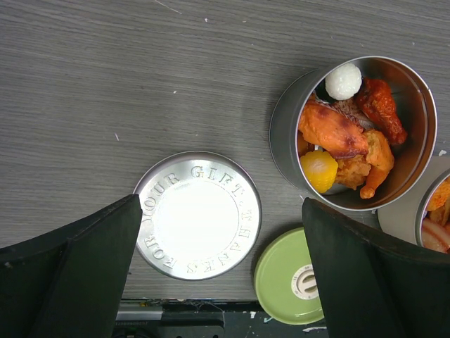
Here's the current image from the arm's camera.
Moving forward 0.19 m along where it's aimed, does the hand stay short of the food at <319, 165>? No.
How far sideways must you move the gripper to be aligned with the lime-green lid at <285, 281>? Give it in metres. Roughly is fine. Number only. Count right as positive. 0.07
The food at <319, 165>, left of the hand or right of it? right
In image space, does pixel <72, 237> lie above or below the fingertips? Below.
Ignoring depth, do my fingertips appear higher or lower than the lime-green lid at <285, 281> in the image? Higher.
